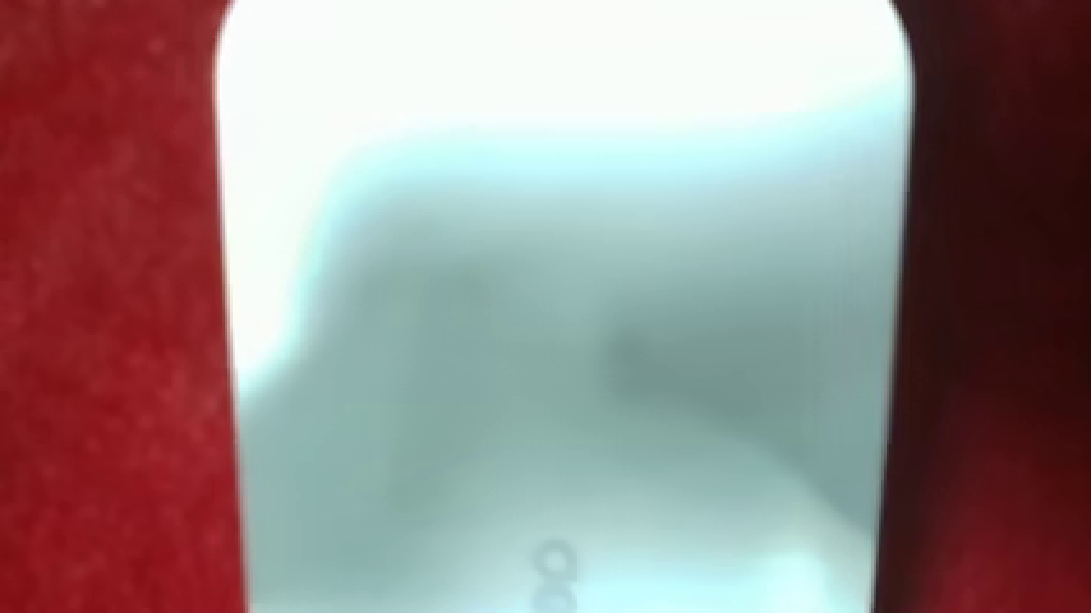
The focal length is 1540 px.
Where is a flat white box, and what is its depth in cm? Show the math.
Location: (563, 427)
Opposite edges: (238, 459), (882, 459)
Span in the image = 882 - 238 = 644 px
Physical span ~ 6.1 cm
Depth = focal length * physical span / span in the image = 1540 * 6.1 / 644 = 14.6 cm
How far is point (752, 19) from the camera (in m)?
0.13
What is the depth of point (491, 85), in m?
0.14
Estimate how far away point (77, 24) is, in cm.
16.3
